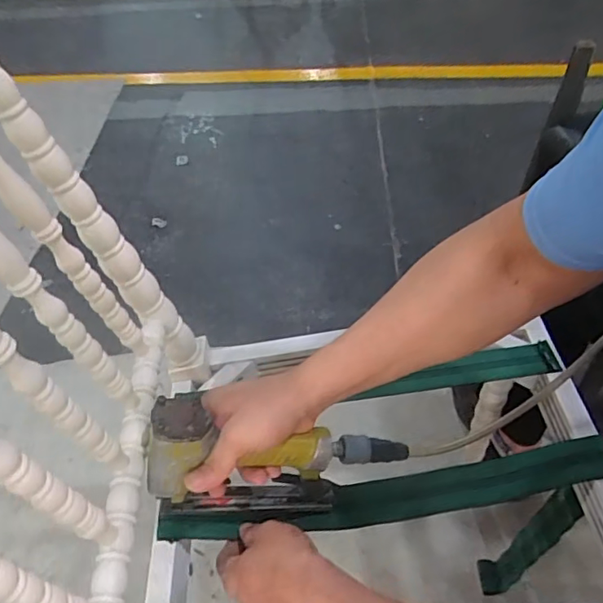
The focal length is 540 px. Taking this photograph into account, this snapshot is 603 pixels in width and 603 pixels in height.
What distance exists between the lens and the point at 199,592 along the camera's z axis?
2.933 ft

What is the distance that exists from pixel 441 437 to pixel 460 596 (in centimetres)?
29.4

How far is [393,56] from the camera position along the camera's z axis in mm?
2636

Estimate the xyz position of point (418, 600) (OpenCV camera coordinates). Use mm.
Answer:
(188, 481, 870)

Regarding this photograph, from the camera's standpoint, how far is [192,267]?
1.462 m

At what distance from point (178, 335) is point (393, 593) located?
579 millimetres

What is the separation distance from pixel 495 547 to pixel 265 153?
4.655 feet

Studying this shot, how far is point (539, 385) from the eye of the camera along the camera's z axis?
65.1 centimetres

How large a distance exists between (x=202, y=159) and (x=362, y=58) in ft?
3.669

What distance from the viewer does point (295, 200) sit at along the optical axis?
167.2 centimetres

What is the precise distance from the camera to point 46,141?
452 millimetres

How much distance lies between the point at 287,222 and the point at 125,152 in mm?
768

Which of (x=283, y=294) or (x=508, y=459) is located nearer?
(x=508, y=459)

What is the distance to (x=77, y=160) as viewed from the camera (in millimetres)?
1989

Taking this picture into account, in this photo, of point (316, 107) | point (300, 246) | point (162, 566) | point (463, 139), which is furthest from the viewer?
point (316, 107)

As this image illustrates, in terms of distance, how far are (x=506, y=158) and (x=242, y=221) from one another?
84.2cm

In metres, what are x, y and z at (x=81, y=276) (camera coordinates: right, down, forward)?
(-0.193, -0.022, 0.475)

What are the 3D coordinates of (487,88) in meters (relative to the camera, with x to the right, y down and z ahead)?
(0.688, -0.787, 1.997)

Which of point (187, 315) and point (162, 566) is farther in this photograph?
point (187, 315)

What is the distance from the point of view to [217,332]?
1.294 meters

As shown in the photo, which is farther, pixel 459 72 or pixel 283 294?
pixel 459 72

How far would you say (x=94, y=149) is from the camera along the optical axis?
78.48 inches

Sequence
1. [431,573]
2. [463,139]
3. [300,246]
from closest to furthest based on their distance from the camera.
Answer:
[431,573], [300,246], [463,139]
